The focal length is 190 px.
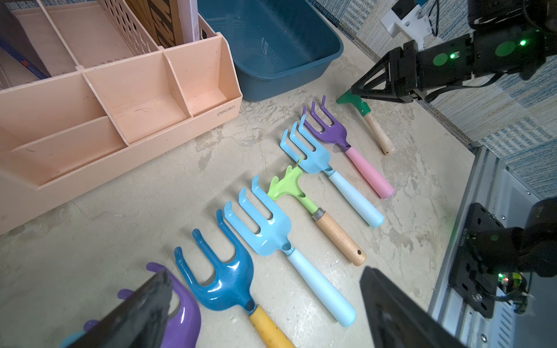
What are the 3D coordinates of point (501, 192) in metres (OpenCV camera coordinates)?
(0.537, 0.051, 0.451)

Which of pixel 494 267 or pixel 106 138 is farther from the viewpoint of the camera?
pixel 494 267

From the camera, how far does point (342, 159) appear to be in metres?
0.36

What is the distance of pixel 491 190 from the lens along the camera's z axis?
445 millimetres

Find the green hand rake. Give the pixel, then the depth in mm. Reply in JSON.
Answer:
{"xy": [375, 128], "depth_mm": 401}

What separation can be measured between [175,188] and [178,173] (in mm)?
20

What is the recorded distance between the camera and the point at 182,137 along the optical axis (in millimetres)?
267

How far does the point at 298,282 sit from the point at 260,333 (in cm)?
6.9

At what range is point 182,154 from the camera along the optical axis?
27.8cm

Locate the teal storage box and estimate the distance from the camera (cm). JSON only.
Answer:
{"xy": [271, 81], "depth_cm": 29.7}

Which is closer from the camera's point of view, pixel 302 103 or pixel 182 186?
pixel 182 186

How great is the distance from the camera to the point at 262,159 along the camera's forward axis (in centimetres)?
31.0

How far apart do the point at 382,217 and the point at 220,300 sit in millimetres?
258

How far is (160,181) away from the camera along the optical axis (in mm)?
255

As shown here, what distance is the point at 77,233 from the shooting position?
0.692ft

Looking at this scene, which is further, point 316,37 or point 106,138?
point 316,37

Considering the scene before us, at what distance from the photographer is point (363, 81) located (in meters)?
0.36

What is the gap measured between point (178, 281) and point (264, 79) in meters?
0.27

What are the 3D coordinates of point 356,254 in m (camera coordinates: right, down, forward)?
(0.121, 0.111, 0.270)
